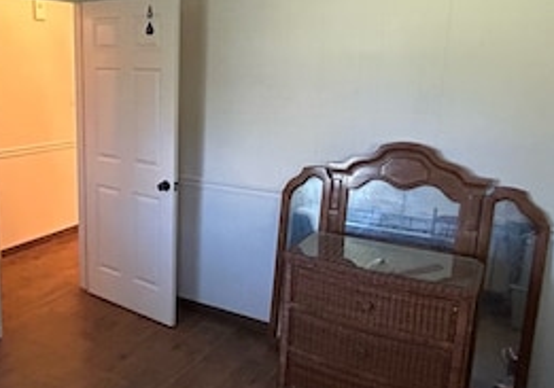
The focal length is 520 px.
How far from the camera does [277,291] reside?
3.08 m

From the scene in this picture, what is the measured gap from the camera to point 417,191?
2.71m

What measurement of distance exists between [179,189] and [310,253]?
1.09 metres

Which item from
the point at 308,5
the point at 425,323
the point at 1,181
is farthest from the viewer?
the point at 1,181

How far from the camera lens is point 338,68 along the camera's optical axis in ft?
9.05

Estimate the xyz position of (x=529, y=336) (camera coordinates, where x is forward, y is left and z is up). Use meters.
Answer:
(2.68, -1.07, -0.62)

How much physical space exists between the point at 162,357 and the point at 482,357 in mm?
1573

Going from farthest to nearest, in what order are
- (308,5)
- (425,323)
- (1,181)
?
(1,181) → (308,5) → (425,323)

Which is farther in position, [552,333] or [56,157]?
[56,157]

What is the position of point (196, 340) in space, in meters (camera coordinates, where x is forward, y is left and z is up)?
(3.07, 0.51, -0.84)

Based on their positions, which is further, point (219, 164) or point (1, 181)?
point (1, 181)

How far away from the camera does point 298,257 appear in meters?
2.46

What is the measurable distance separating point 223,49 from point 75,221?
2655 mm

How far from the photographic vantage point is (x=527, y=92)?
2503 mm

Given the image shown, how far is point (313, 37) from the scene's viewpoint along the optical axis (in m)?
2.76

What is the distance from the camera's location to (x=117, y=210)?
319 cm

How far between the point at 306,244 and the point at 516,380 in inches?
43.4

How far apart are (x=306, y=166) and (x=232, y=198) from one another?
52 cm

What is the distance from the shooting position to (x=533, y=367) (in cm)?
276

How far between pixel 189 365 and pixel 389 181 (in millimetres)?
1409

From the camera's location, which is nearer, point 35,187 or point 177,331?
point 177,331

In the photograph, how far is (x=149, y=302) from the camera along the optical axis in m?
3.20

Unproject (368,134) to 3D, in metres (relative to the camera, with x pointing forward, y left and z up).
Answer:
(2.78, -0.42, 0.32)
